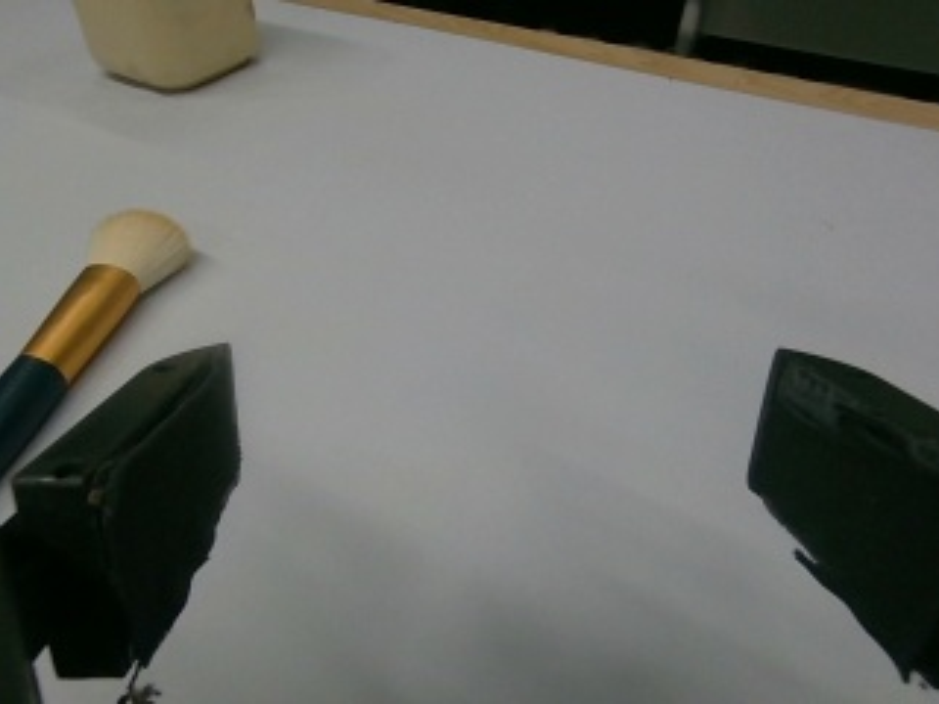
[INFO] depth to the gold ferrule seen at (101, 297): 8.6 inches
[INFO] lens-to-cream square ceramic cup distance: 13.9 inches
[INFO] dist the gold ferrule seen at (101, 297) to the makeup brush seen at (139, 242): 1.1 inches
